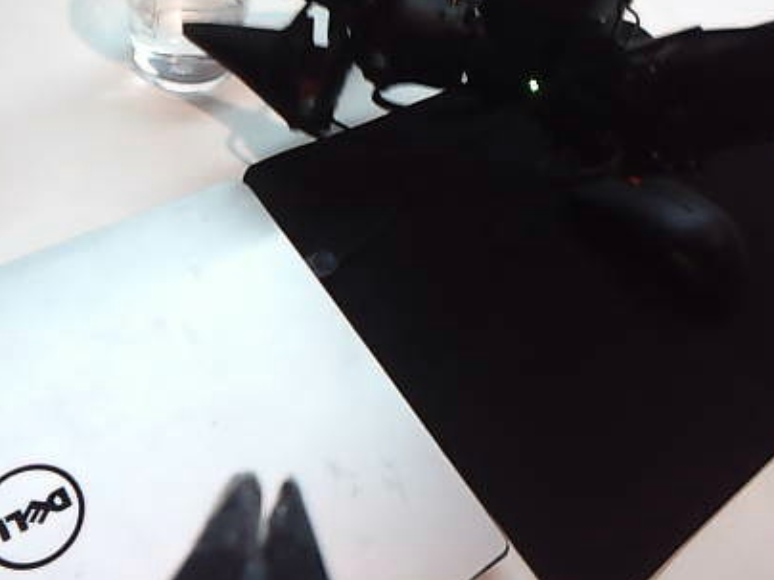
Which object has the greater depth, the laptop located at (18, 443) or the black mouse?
the black mouse
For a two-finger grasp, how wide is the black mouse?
6.1 cm
